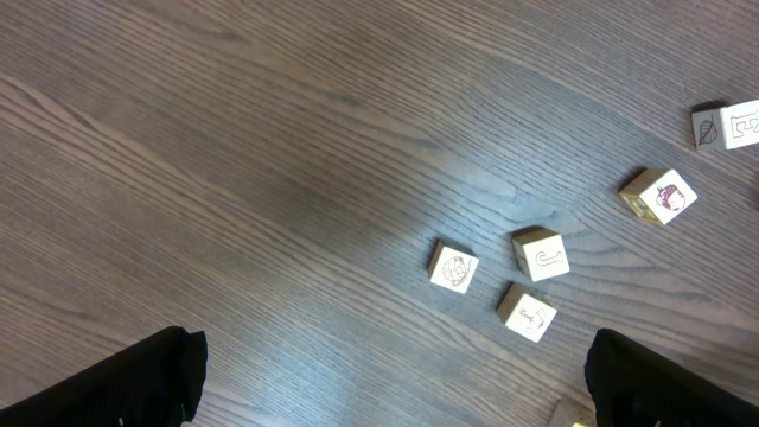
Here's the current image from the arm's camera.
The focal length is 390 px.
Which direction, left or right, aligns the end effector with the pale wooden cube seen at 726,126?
right
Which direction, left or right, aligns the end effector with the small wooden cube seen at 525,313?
right
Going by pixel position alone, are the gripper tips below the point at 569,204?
yes
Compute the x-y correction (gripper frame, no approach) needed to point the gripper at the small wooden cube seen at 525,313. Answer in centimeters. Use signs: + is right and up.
(11.2, -12.7)
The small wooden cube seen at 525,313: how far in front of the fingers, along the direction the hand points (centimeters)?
16.2
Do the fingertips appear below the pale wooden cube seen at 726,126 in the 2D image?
yes
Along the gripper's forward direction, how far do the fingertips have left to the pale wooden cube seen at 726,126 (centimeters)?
20.1
